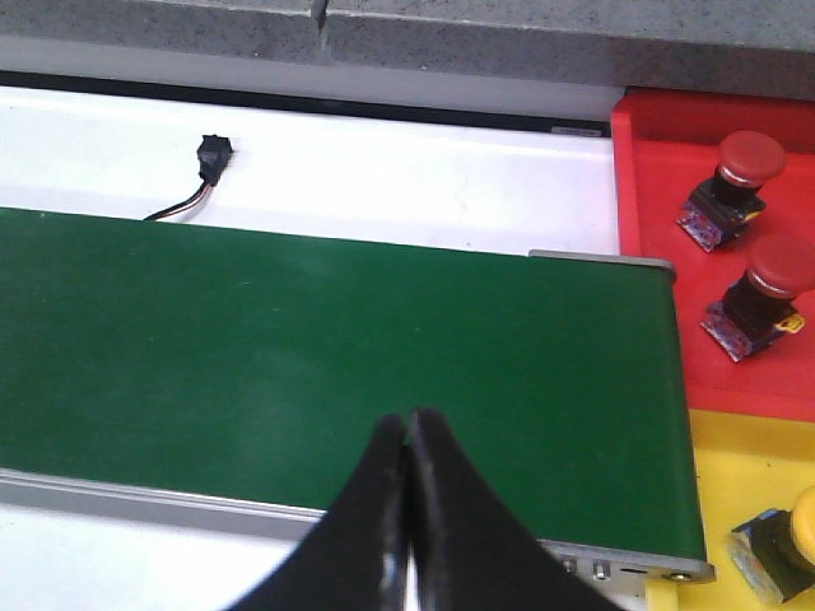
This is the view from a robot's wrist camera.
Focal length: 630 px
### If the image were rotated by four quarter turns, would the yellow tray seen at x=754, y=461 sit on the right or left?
right

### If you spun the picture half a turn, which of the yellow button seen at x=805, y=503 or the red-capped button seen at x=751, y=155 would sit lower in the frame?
the red-capped button

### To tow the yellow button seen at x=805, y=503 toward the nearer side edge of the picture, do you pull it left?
no

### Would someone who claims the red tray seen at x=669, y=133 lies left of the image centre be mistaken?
yes

